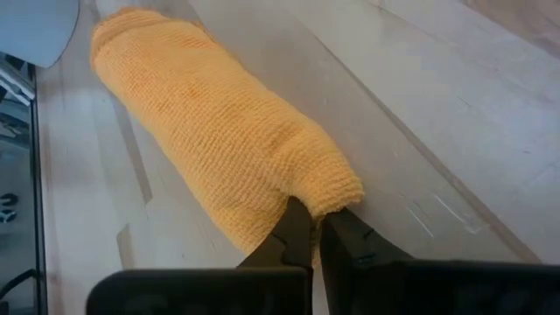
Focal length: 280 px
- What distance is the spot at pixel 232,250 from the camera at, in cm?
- ~11.3 cm
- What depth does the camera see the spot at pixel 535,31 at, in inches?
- ~3.1 in
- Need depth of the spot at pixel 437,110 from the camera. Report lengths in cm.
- ~8.9 cm
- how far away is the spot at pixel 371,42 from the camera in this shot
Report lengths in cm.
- ~10.7 cm
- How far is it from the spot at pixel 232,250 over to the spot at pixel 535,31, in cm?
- ~12.1 cm
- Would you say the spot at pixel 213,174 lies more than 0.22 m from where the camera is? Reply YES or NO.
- NO
